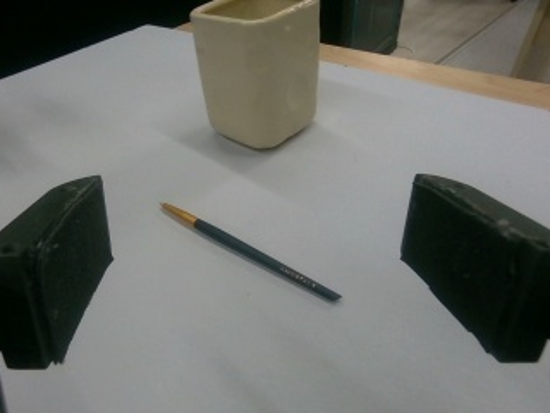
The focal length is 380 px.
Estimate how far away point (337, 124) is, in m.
0.346
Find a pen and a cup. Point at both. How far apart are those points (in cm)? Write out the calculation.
Pen: at (215, 234), depth ≈ 25.0 cm
Cup: at (256, 35), depth ≈ 25.6 cm
Difference across the image ≈ 13.9 cm
Depth difference = 25.6 − 25.0 = 0.6 cm
Straight-line distance = √(difference across the image² + depth difference²) = √(13.9² + 0.6²) = 13.9 cm
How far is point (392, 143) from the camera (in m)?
0.311
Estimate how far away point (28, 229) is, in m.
0.070
